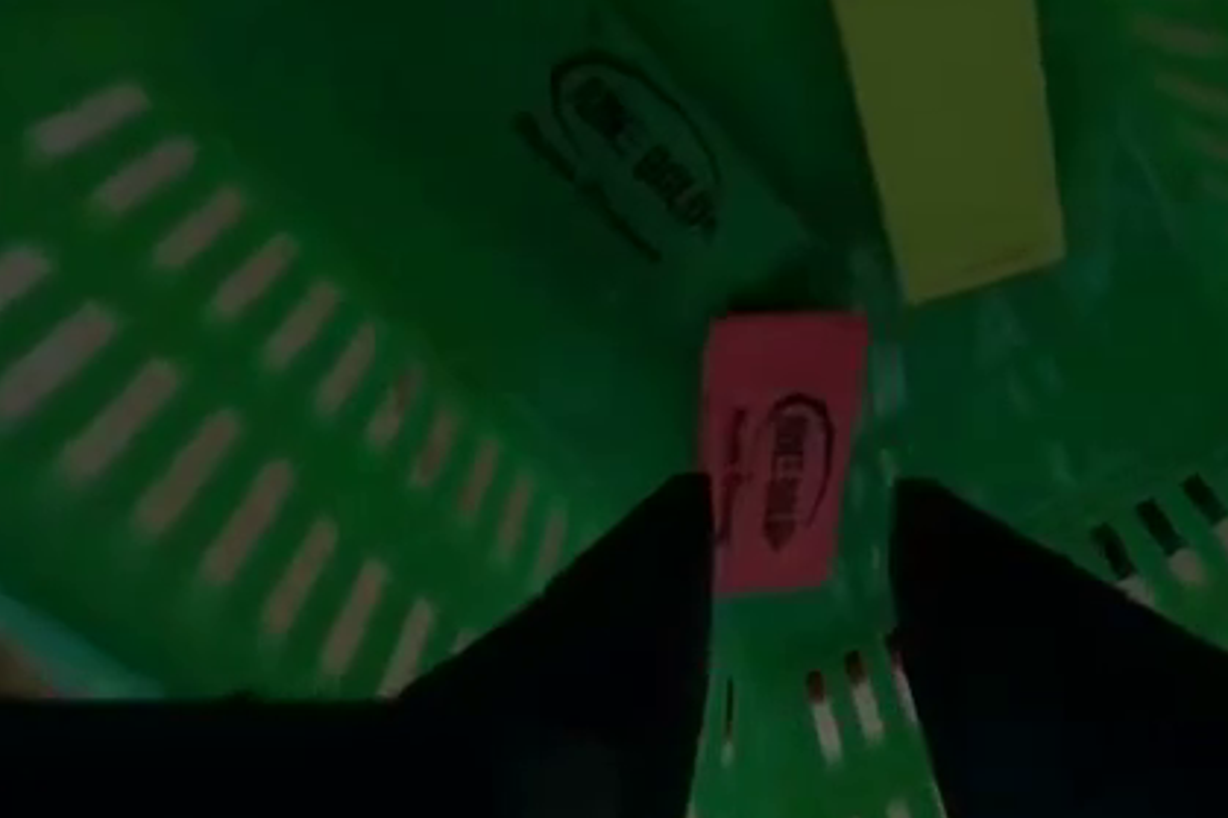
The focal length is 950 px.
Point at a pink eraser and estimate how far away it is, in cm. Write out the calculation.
Position in the image: (781, 370)
Edges: (700, 450), (847, 457)
Size in the image = √((847 − 700)² + (457 − 450)²) = 147 px
Physical size ≈ 1.9 cm
Distance from the camera = focal length × physical size ÷ size in the image = 950 × 1.9 ÷ 147 = 12.3 cm
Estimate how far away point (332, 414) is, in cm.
10.1
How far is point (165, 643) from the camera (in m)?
0.077
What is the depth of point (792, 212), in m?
0.116
